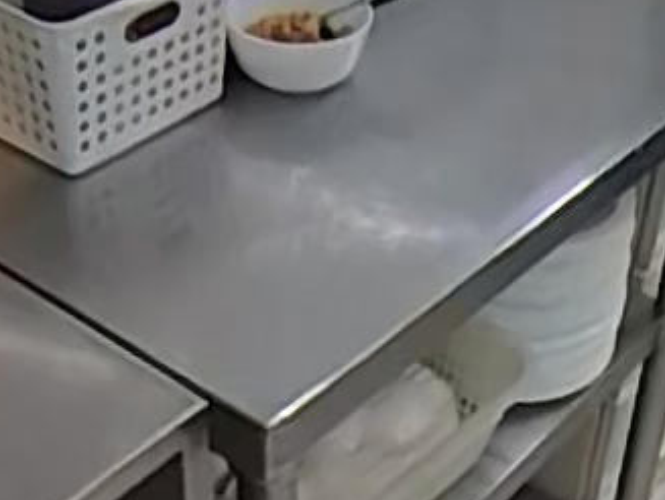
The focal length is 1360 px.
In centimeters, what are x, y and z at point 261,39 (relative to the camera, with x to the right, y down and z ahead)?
(-4.9, -14.4, 93.3)

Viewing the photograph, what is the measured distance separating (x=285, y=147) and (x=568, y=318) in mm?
301

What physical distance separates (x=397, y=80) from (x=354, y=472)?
30.6 cm

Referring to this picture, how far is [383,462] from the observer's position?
105.5 centimetres

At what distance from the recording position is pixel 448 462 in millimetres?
1059

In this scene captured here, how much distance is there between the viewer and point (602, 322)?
1136mm

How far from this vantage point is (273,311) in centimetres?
101.8

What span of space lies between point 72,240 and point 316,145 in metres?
0.20

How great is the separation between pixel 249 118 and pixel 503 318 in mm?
301

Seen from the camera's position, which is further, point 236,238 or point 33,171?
point 236,238

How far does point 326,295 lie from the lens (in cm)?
102.3

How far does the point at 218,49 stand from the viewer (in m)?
0.93

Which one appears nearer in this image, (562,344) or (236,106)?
(236,106)

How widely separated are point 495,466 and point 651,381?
30.5 centimetres

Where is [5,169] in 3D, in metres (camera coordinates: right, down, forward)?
(-0.218, -0.054, 0.914)

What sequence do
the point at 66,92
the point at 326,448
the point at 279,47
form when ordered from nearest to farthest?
the point at 66,92
the point at 279,47
the point at 326,448

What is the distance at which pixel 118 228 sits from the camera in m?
0.93

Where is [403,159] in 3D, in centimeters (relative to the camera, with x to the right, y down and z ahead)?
(5.4, -6.9, 103.3)

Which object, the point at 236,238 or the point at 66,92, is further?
the point at 236,238

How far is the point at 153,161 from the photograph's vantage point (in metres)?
0.93

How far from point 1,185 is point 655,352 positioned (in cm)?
69.9

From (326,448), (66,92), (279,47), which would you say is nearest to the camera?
(66,92)

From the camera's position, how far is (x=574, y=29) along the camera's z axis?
1039mm
